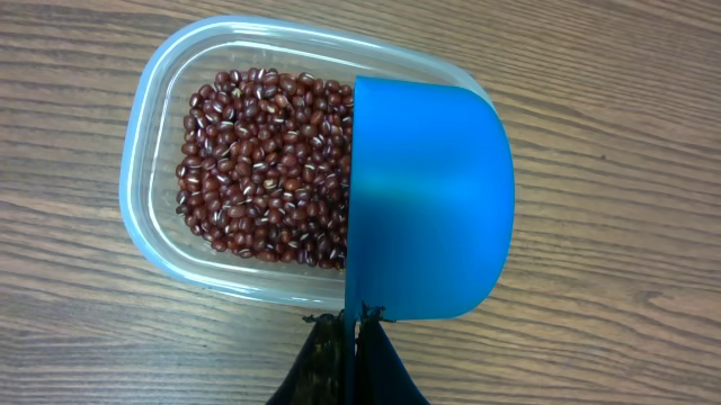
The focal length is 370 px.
For the fingers to line up with the bowl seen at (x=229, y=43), the hand should shift 5.5 cm to the left.
The end effector points straight at the small blue scoop after shifting 2.0 cm to the right and 3.7 cm up.
Depth-wise, along the approach, the bowl lies in front of the fingers by 9.6 cm.
To point right at the bowl, the image-frame shift for the gripper is up.
